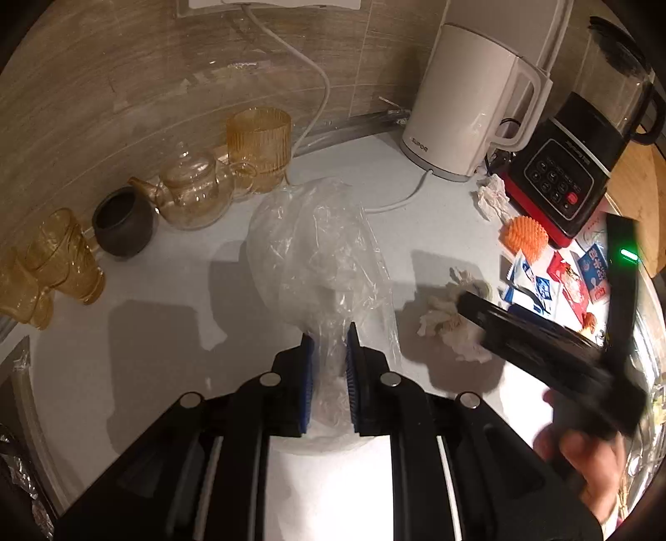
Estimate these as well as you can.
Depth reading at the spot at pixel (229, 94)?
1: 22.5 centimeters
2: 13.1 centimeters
1
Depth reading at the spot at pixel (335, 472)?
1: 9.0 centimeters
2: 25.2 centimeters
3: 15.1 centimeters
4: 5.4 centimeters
3
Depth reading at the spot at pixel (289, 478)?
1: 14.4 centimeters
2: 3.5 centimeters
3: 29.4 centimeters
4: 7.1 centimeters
1
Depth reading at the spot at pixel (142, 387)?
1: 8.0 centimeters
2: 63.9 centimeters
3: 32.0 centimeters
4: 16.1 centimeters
4
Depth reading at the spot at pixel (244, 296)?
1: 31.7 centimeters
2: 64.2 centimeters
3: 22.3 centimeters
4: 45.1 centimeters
3
